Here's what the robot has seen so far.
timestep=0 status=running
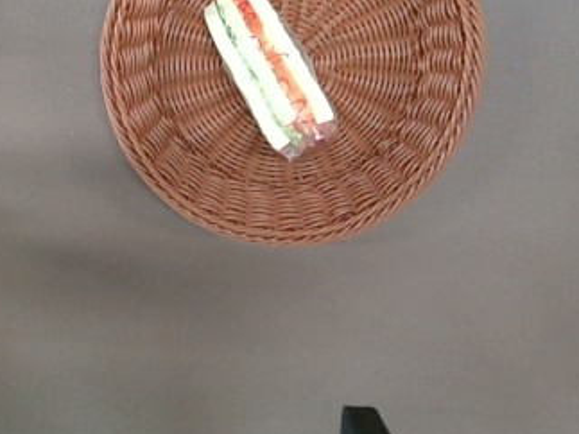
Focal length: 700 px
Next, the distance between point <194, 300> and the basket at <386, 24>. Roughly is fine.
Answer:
Close to 299 mm.
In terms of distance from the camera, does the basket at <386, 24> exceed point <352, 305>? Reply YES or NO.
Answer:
NO
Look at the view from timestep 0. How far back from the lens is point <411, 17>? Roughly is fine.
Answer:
I'd estimate 575 mm.
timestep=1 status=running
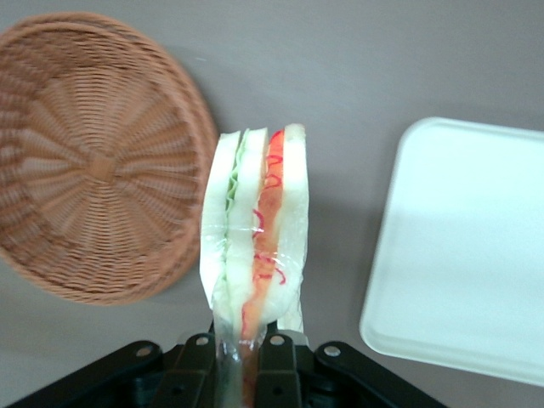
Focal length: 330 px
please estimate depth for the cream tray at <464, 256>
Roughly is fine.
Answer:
I'd estimate 354 mm.
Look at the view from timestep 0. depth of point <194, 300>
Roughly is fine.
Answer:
653 mm.
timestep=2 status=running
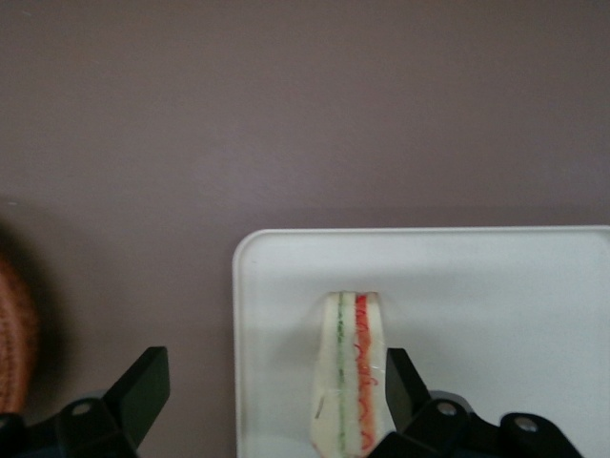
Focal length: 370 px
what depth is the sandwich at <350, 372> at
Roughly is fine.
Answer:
Roughly 302 mm.
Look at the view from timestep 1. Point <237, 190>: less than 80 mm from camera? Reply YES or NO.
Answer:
NO
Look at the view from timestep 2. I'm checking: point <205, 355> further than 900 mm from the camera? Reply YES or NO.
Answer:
NO
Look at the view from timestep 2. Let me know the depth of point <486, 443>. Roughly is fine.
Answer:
Its depth is about 97 mm.
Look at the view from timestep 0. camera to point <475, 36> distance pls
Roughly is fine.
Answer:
I'd estimate 541 mm.
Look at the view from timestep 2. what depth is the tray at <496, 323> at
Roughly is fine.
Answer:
The camera is 352 mm from the tray at <496, 323>.
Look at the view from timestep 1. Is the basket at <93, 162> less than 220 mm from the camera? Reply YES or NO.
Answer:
NO
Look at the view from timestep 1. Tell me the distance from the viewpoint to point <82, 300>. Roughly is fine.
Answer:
360 mm from the camera.
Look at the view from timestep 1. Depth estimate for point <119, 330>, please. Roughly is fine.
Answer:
427 mm or so.
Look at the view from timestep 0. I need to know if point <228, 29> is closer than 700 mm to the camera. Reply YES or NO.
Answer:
YES
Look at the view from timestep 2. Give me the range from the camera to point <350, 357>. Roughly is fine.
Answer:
The depth is 309 mm.
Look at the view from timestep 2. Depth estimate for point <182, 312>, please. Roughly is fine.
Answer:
360 mm.
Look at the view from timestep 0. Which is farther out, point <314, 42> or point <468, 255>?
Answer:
Probably point <468, 255>.
